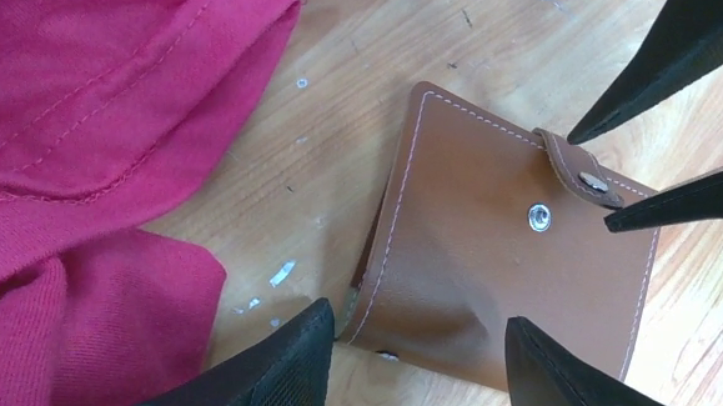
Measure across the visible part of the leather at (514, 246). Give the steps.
Real size: about 8.0 cm
Edge pixels: (473, 380), (549, 133)
Apparent size = sqrt((549 - 473)^2 + (380 - 133)^2) = 258 px
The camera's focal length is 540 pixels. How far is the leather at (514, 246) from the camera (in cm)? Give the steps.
Distance from the camera = focal length * real size / apparent size = 540 * 8.0 / 258 = 16.7 cm
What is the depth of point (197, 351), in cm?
12.7
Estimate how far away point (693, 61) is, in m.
0.114
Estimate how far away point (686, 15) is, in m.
0.102
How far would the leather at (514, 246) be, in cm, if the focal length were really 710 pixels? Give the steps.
Distance from the camera = focal length * real size / apparent size = 710 * 8.0 / 258 = 22.0 cm
